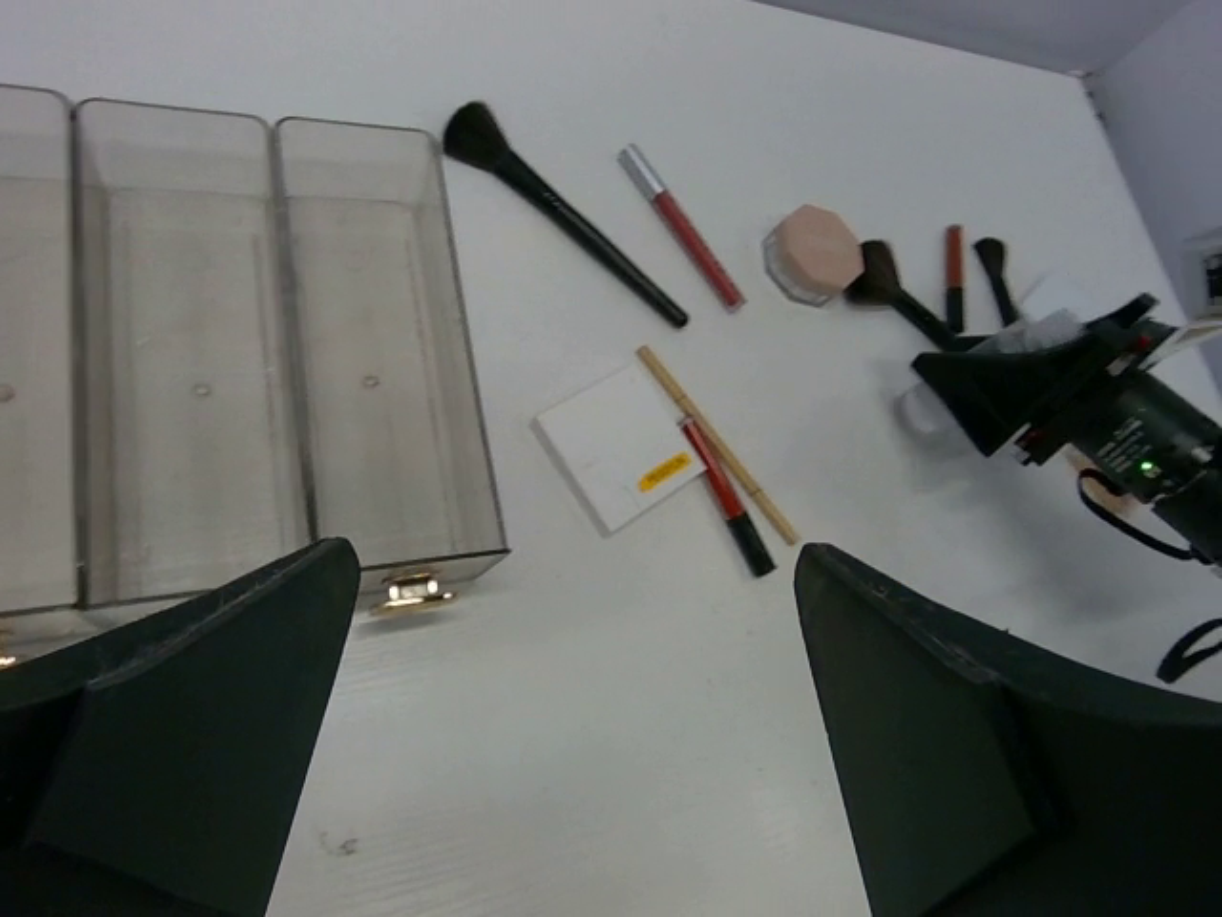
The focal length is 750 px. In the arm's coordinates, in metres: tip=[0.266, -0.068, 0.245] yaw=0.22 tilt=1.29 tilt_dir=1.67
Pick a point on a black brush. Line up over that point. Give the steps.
Black brush: pixel (478, 142)
Where the gripper would land: (401, 677)
Gap right in the image ≈ 0.009 m
Gap up in the image ≈ 0.306 m
Image right, in the arm's axes = (cos(yaw), sin(yaw)) = (cos(0.22), sin(0.22)) = (0.976, 0.218)
Image up, in the arm's axes = (-sin(yaw), cos(yaw)) = (-0.218, 0.976)
Move = gap right · image right + gap up · image up = 0.009 · (0.976, 0.218) + 0.306 · (-0.218, 0.976) = (-0.058, 0.301) m
Goal = tip + move = (0.266, -0.068) + (-0.058, 0.301) = (0.208, 0.233) m
Distance to move = √((-0.058)² + 0.301²) = 0.307 m
Lined up before moving (within 0.02 m)? 0.307 ≥ 0.02, so no
